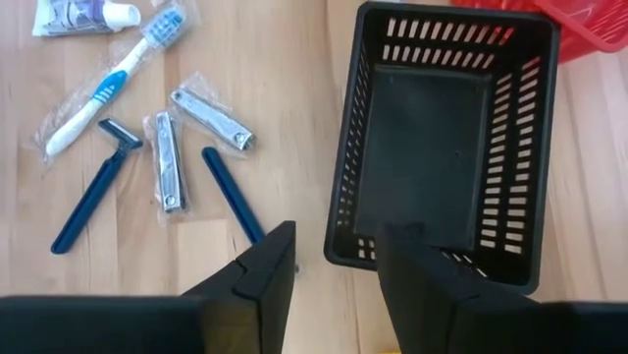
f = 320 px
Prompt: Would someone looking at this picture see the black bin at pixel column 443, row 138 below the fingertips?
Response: no

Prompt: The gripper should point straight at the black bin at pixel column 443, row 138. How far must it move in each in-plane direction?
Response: right by 8.4 cm, then up by 0.3 cm

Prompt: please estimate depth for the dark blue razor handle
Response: 23.6 cm

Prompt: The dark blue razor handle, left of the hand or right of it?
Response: left

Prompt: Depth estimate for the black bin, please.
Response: 22.9 cm

